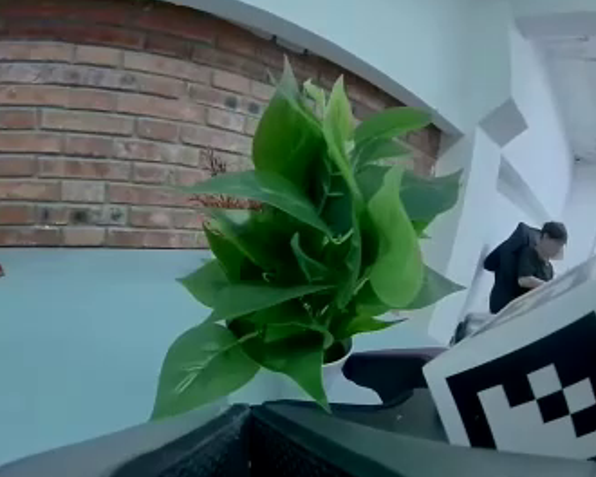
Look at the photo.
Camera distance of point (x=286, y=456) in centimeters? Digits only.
7.2
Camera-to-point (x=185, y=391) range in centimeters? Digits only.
12.8
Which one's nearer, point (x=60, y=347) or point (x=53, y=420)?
point (x=53, y=420)
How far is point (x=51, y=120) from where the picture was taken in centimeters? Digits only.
46.7
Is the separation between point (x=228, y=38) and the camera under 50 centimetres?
no
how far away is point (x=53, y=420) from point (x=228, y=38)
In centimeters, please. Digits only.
90.3
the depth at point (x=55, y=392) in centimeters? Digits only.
16.0
